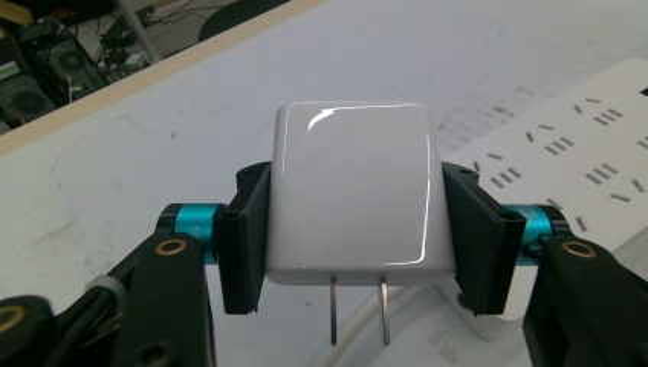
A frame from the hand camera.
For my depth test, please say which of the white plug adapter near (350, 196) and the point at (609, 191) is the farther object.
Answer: point at (609, 191)
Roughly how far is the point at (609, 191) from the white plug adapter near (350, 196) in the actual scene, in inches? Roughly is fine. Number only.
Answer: 7
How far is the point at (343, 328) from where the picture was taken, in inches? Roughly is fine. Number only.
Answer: 6
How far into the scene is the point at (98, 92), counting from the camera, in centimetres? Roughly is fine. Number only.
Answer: 37
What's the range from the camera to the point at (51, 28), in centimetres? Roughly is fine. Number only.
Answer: 130
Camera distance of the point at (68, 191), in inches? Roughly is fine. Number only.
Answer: 10
